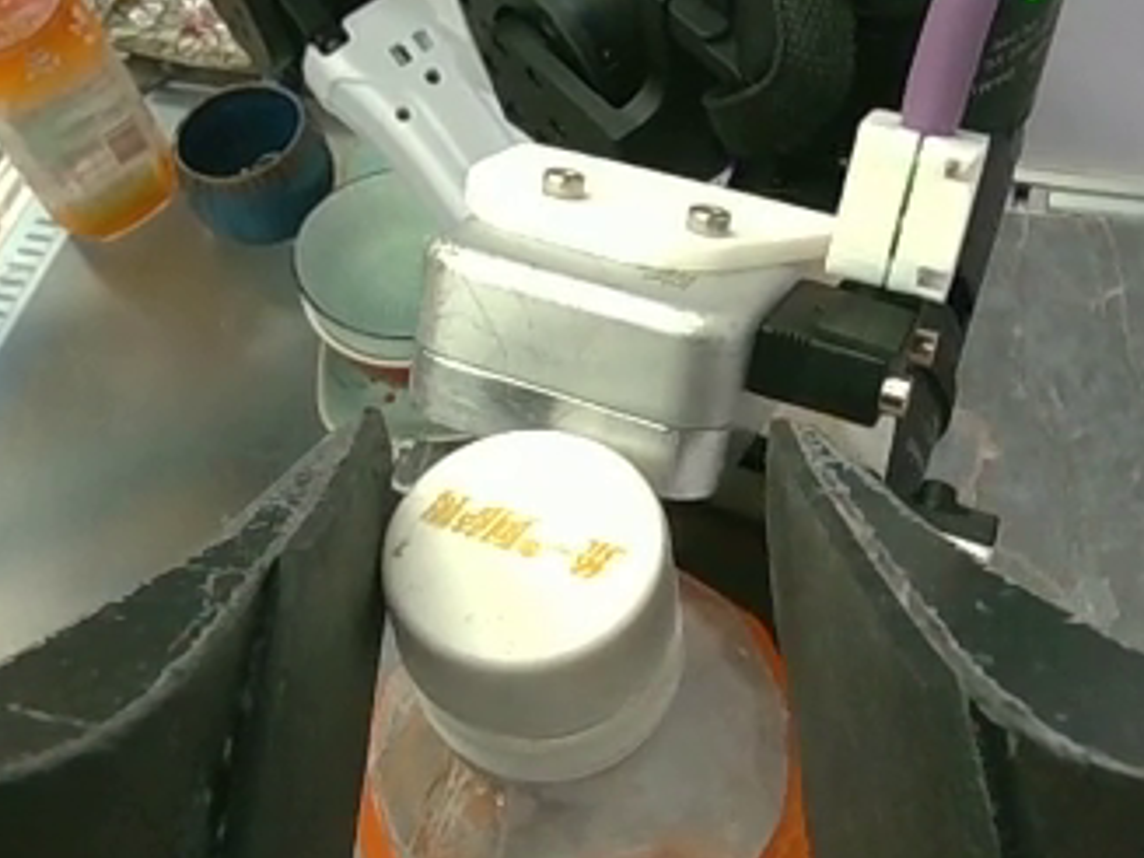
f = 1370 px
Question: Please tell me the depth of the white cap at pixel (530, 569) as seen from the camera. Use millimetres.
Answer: The depth is 134 millimetres.

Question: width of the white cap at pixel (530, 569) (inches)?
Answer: Maybe 1.1 inches.

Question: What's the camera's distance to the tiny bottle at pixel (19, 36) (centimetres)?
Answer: Around 69.8 centimetres.

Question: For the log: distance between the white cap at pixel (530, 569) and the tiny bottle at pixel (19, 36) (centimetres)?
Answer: Close to 65.1 centimetres.

